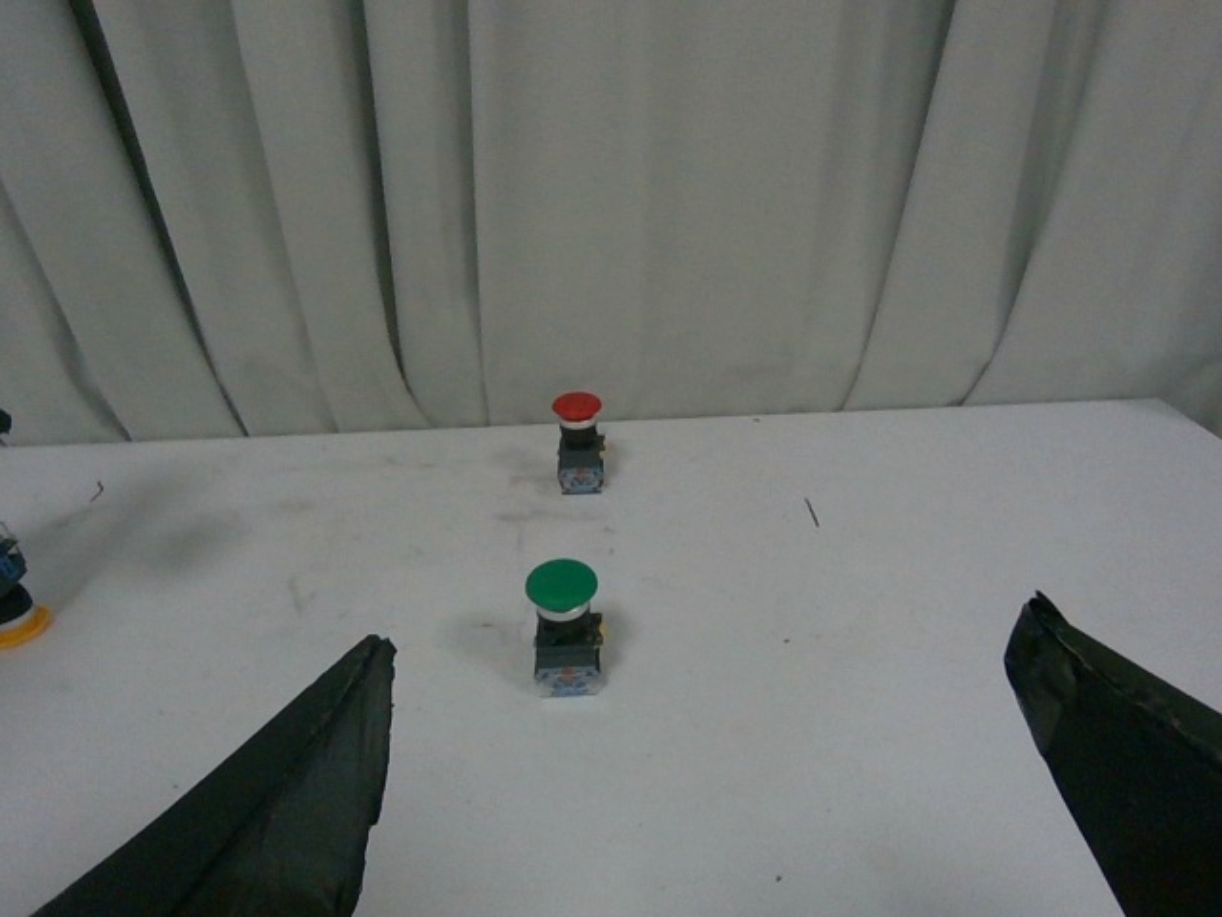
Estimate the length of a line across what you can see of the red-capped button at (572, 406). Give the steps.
True size: about 3.7 cm
Endpoints: (552, 406), (600, 406)
Size in the image = 600 - 552 = 48 px
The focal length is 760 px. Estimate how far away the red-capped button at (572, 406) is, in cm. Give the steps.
Depth = focal length * true size / size in the image = 760 * 3.7 / 48 = 58.6 cm
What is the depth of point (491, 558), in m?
0.54
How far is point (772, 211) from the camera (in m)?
0.59
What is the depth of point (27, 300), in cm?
61.6
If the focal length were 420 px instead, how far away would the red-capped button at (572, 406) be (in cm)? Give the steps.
Depth = focal length * true size / size in the image = 420 * 3.7 / 48 = 32.4 cm
